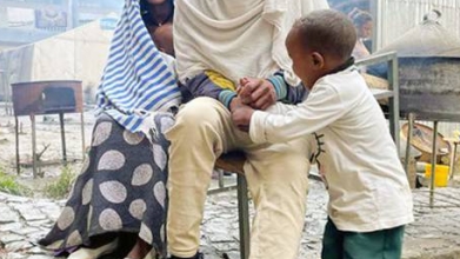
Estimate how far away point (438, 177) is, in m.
4.129
